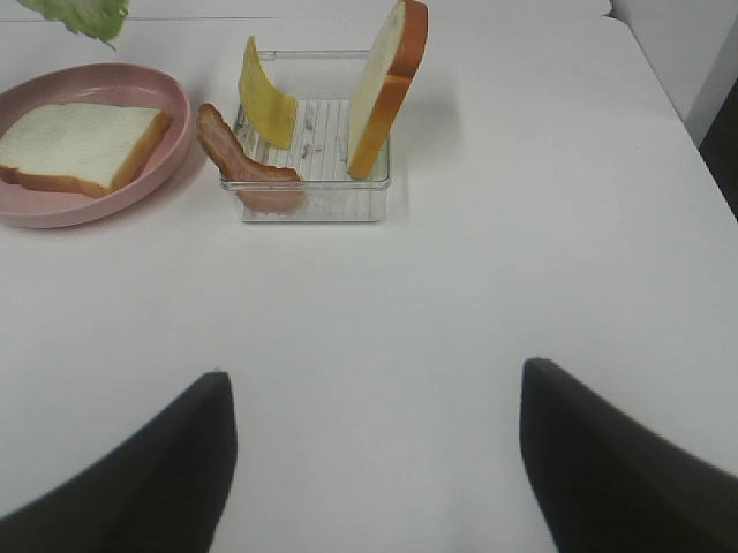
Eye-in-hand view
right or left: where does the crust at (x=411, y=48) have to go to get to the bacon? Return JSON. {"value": "left"}
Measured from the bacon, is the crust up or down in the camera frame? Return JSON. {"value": "up"}
